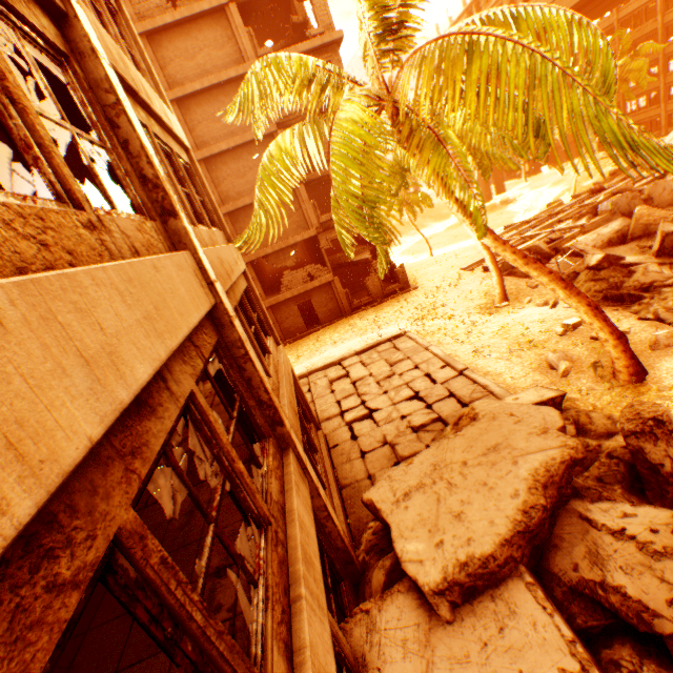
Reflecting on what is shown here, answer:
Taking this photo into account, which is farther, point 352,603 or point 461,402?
point 461,402

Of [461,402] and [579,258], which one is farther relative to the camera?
[579,258]

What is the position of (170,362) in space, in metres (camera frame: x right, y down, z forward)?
(-1.26, 0.20, 2.55)

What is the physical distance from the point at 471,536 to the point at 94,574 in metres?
4.29

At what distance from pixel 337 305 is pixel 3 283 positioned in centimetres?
2248

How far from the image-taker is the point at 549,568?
4.17 meters

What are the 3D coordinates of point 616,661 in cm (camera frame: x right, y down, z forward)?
(281, 326, 338)

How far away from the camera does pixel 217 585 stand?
3365mm

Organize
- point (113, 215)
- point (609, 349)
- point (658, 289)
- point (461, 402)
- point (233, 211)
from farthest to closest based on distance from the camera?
point (233, 211), point (658, 289), point (461, 402), point (609, 349), point (113, 215)

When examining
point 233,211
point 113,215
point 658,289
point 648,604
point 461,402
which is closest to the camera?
point 113,215

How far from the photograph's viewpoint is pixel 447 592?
158 inches

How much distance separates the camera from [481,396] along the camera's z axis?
9.76 m

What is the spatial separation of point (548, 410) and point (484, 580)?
4421 mm

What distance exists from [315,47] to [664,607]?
24.8 m

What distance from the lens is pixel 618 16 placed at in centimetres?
4147

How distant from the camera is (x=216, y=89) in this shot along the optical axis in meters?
18.9

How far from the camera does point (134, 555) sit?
1.47m

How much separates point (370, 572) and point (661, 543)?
377cm

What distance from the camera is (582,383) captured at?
9.10 m

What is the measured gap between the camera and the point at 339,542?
18.4 feet

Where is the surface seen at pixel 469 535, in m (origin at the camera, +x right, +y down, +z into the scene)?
(1.68, 2.52, 4.26)

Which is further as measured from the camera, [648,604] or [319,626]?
[648,604]

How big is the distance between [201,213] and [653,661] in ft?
29.1
